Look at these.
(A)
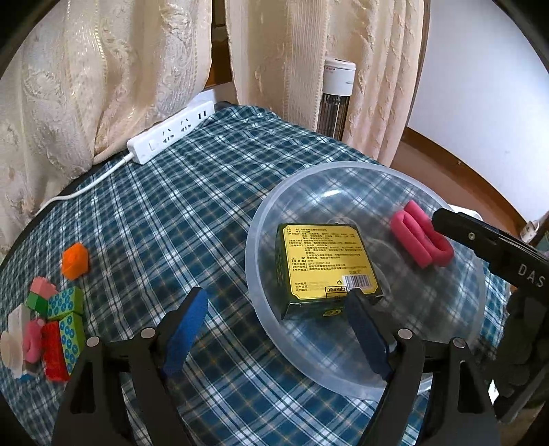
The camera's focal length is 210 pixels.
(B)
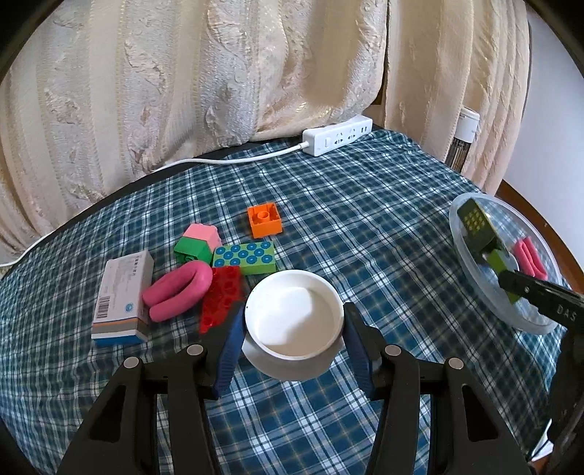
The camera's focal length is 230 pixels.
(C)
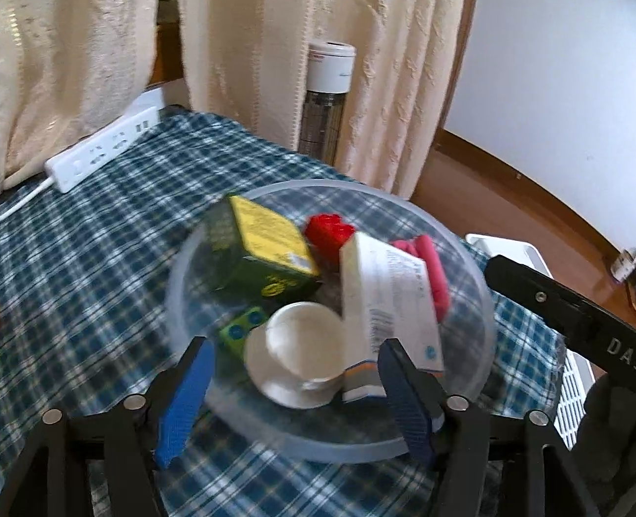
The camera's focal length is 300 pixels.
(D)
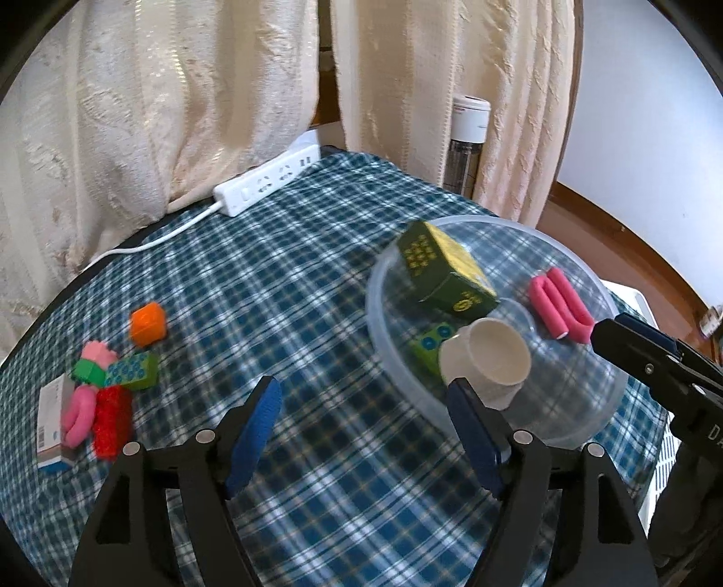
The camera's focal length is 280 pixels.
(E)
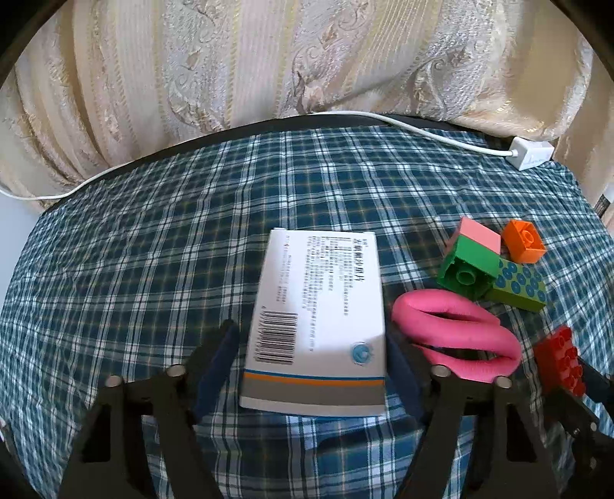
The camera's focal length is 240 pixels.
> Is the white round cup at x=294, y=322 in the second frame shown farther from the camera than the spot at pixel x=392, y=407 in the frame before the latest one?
no
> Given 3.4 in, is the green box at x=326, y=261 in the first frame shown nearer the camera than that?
no
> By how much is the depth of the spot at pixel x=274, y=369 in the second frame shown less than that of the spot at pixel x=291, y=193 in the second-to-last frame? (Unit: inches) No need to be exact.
10 in
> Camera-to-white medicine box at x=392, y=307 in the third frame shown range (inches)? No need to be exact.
7 in
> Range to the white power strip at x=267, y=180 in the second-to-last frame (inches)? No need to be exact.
14 in
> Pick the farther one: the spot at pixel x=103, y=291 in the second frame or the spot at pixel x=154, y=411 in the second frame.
the spot at pixel x=103, y=291 in the second frame
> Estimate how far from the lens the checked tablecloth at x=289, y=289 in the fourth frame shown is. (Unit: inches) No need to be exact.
10 in
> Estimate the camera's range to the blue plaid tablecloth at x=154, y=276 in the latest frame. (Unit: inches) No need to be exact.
6 in
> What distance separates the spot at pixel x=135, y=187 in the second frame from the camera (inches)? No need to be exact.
13 in
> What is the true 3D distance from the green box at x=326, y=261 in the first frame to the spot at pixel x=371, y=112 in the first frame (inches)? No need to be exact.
41 in
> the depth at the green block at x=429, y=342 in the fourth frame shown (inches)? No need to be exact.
7 in
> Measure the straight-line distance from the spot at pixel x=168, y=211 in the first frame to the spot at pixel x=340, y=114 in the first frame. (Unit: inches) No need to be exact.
22 in
